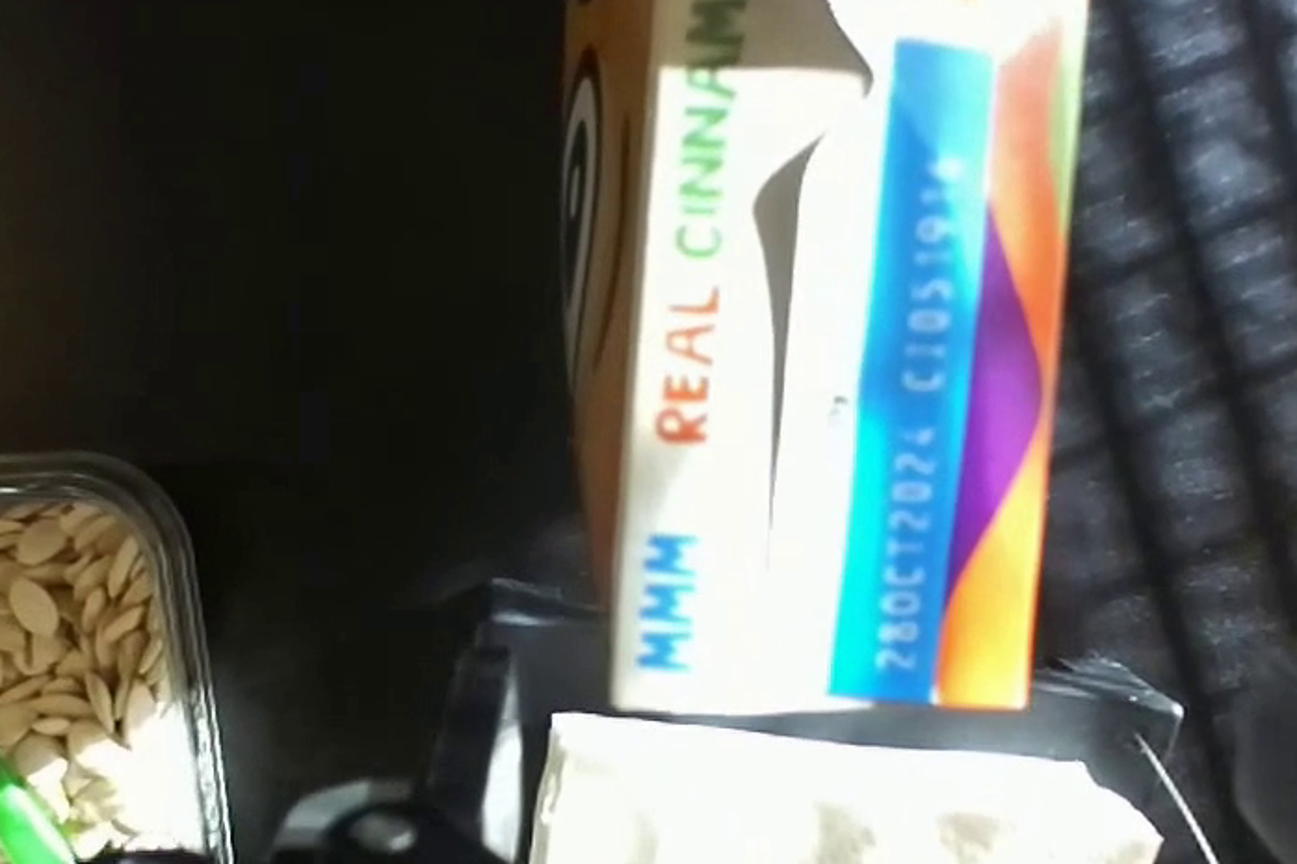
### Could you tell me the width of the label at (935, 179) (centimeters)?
1.2 cm

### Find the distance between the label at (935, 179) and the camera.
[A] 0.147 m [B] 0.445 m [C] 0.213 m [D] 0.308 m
[A] 0.147 m

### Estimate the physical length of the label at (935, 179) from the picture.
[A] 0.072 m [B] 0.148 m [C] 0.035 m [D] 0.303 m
[A] 0.072 m

